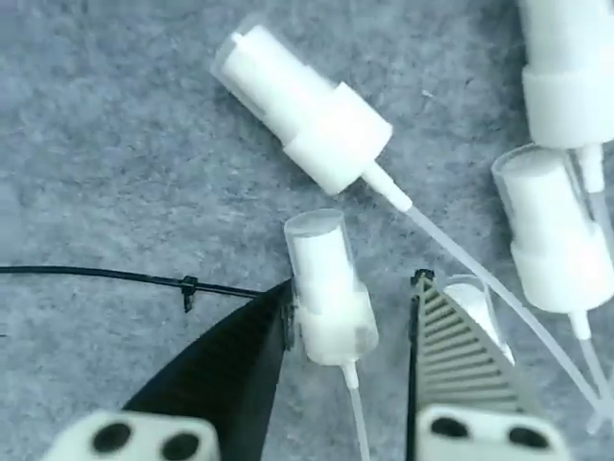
Find the difference in distance from the camera, the surface at x=241, y=208 versus the surface at x=310, y=101.
=> 0.031 m.
Based on this photo, what's the distance between the dip tube at x=357, y=414 and the grey desk at x=97, y=144?
=> 0.128 m.
camera to the dip tube at x=357, y=414 distance pls
=> 0.163 m.
what is distance of the surface at x=554, y=296 to the camera
=> 0.114 m.
